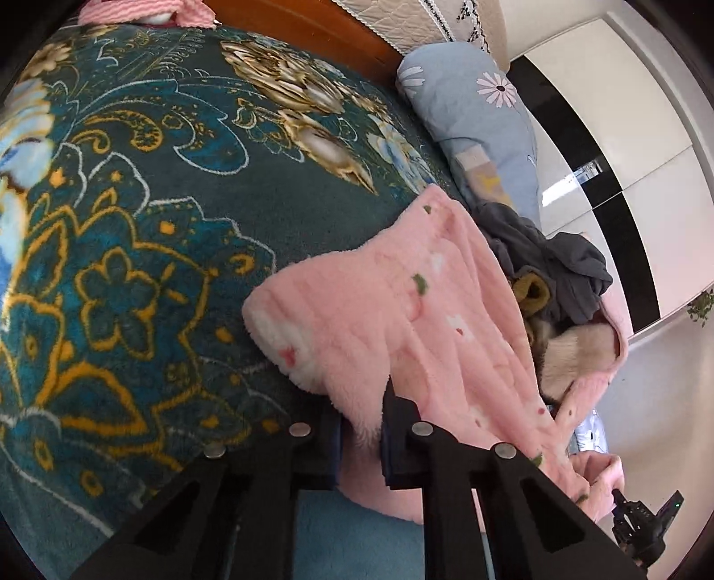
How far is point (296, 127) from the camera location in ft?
0.73

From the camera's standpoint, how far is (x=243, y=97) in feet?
0.60

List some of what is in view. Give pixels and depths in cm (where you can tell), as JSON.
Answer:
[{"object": "fluffy pink garment", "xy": [402, 321]}, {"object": "teal floral blanket", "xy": [134, 223], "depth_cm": 8.7}]

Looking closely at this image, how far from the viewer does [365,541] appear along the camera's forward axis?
0.10 metres

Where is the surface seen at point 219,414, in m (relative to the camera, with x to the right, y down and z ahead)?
(-0.049, 0.039, 0.085)

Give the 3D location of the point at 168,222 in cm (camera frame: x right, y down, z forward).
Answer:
(-8.5, -3.8, 10.0)

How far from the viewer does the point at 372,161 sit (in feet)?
1.00

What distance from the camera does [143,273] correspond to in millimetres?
84

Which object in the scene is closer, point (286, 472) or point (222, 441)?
point (286, 472)

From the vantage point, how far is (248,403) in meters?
0.10

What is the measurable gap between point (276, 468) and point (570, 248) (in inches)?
15.08

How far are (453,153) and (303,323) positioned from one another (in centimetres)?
66.1

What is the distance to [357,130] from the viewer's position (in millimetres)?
322

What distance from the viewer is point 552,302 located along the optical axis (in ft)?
1.03

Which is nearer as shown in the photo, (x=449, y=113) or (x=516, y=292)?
(x=516, y=292)

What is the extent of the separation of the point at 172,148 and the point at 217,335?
0.382 feet

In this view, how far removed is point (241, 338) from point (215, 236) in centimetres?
5.2
